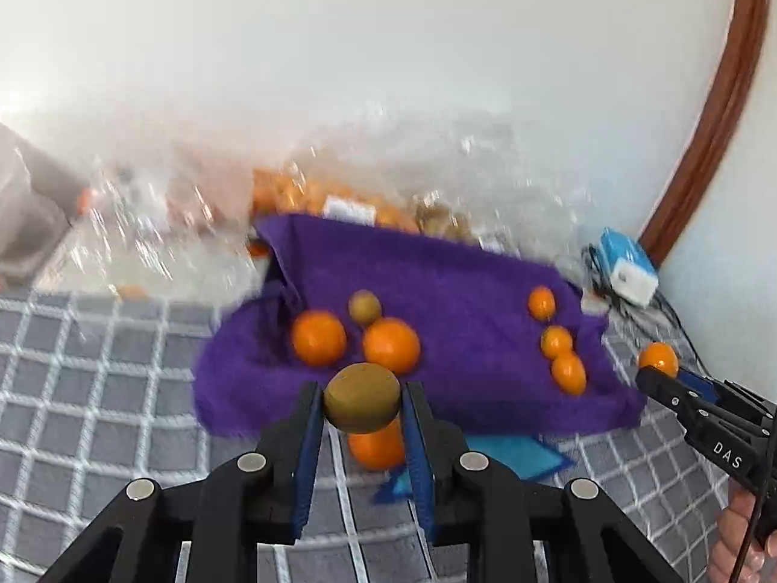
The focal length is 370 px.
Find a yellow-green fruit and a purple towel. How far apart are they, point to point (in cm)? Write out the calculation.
Yellow-green fruit: pixel (361, 400), depth: about 10.9 cm
Purple towel: pixel (485, 372), depth: about 30.5 cm
Gap across the image: about 11.4 cm
Depth gap = 30.5 - 10.9 = 19.6 cm
Total distance = sqrt(gap across the image^2 + depth gap^2) = sqrt(11.4^2 + 19.6^2) = 22.7 cm
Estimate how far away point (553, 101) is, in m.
0.442
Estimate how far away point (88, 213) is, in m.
0.263
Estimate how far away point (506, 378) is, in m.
0.304
